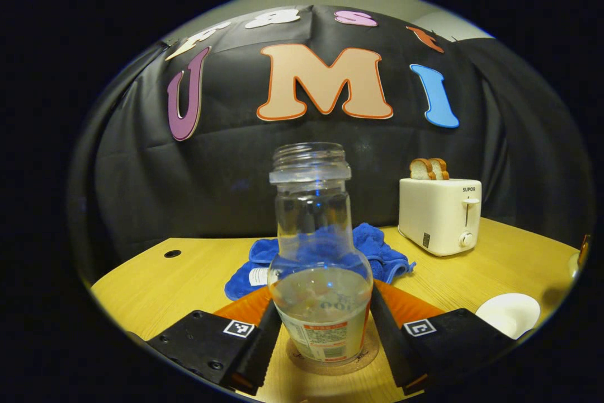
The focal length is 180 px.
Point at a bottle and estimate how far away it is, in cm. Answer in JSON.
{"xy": [319, 269], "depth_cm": 8.6}
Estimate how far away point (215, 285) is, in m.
0.22
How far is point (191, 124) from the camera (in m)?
0.29
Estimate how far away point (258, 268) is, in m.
0.26
